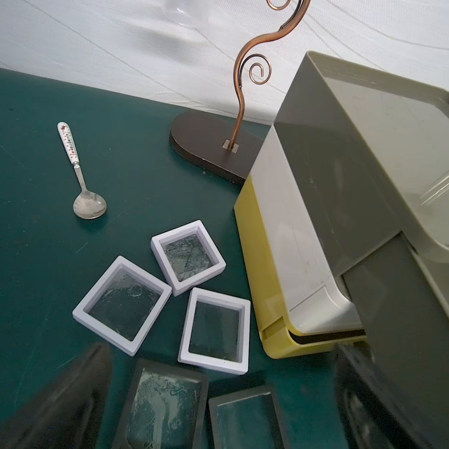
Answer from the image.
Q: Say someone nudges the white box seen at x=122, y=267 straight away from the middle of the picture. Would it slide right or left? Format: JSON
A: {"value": "left"}
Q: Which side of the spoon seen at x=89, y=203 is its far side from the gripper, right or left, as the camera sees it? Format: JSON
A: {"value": "left"}
